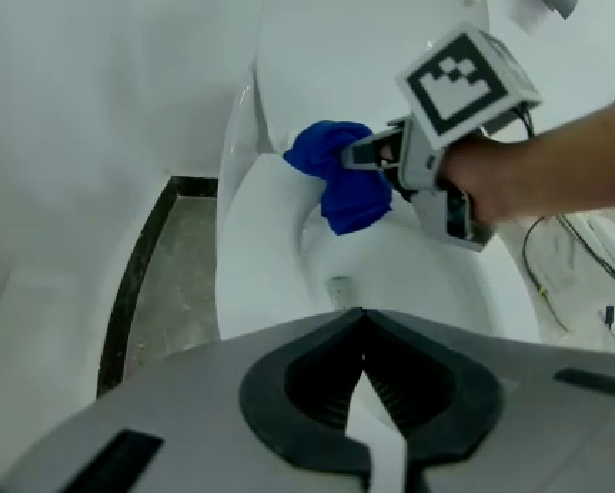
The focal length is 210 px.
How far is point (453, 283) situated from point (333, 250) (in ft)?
0.73

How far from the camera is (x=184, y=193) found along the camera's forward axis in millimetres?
752

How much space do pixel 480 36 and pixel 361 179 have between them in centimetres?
18.0

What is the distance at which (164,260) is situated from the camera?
2.096ft

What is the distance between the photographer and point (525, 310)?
0.645ft

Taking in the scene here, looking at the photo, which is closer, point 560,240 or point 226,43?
point 226,43

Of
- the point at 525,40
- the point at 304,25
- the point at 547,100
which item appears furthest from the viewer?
the point at 547,100

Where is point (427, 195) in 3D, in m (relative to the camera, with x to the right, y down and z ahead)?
(0.096, -0.040, 0.151)

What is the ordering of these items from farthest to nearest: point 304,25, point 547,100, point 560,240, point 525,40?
point 560,240 → point 547,100 → point 525,40 → point 304,25

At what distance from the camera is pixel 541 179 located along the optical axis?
7.6 cm

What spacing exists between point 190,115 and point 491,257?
30.80 inches

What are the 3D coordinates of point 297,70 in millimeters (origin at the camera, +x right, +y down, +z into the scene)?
(-26, -234, 238)

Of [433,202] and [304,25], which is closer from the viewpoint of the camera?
[433,202]

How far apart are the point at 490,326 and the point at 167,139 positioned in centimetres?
88.4

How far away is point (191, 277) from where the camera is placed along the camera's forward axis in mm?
622

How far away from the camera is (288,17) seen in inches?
7.20

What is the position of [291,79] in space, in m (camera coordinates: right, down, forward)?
(-0.033, -0.224, 0.245)

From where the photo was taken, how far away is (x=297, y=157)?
251 mm

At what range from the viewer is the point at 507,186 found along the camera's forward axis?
0.10m

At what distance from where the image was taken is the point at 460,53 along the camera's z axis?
0.07 metres

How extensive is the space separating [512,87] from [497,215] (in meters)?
0.09

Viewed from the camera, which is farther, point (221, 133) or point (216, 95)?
point (221, 133)

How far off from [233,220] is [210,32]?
53.0cm
